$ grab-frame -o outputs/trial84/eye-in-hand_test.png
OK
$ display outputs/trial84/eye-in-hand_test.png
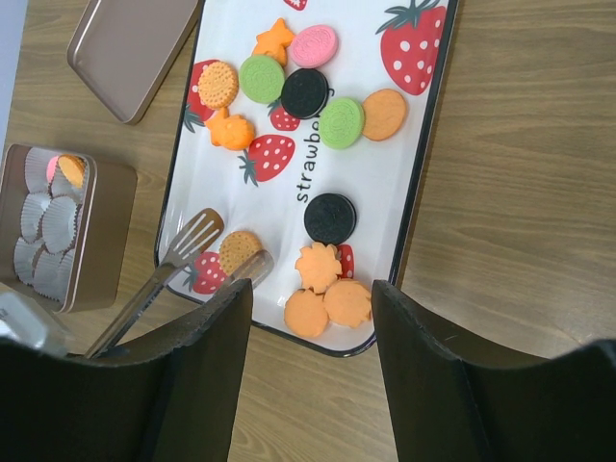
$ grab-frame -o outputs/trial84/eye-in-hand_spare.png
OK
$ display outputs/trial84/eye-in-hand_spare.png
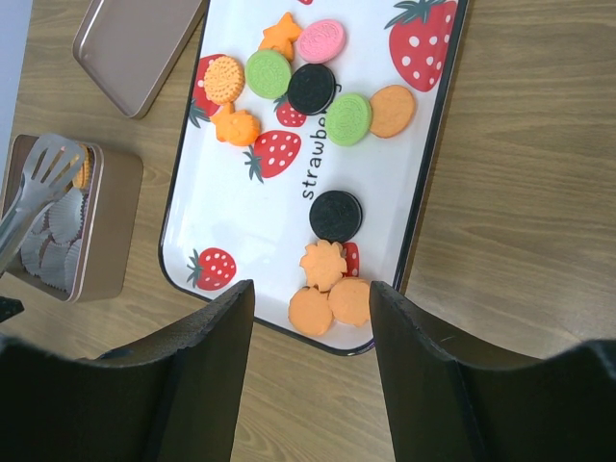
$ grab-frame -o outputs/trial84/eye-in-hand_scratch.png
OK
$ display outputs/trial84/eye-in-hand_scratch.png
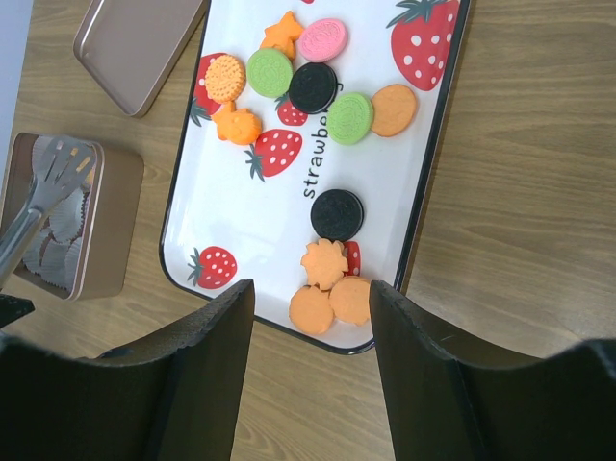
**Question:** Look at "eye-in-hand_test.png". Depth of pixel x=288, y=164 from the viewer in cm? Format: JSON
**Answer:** {"value_cm": 35.4}

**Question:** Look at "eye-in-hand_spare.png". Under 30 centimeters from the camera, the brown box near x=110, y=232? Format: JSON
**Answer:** {"value": false}

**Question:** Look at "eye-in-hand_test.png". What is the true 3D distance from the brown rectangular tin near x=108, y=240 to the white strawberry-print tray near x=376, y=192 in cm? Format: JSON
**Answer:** {"value_cm": 31.7}

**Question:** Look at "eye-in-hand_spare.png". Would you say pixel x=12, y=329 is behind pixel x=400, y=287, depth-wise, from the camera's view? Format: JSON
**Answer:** {"value": true}

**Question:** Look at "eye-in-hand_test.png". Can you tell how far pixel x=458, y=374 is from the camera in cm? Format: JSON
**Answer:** {"value_cm": 6.5}

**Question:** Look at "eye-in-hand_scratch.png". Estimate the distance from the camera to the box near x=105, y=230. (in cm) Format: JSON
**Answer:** {"value_cm": 42.4}

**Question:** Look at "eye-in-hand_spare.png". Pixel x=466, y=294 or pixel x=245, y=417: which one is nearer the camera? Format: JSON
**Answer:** {"value": "pixel x=466, y=294"}

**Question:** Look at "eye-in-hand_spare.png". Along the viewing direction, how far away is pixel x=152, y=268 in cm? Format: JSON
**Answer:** {"value_cm": 44.0}

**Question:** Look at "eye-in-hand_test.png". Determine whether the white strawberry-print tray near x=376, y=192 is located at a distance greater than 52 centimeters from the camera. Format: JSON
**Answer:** {"value": false}

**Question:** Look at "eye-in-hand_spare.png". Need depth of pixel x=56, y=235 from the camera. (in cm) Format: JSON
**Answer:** {"value_cm": 48.0}

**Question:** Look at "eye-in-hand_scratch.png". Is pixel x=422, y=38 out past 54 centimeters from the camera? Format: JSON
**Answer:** {"value": false}

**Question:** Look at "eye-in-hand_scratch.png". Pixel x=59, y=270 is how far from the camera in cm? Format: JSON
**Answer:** {"value_cm": 47.5}

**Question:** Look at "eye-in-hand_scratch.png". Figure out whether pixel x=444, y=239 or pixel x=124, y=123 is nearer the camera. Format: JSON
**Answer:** {"value": "pixel x=444, y=239"}

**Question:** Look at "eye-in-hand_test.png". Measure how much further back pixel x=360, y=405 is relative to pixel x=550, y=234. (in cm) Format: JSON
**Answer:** {"value_cm": 5.8}

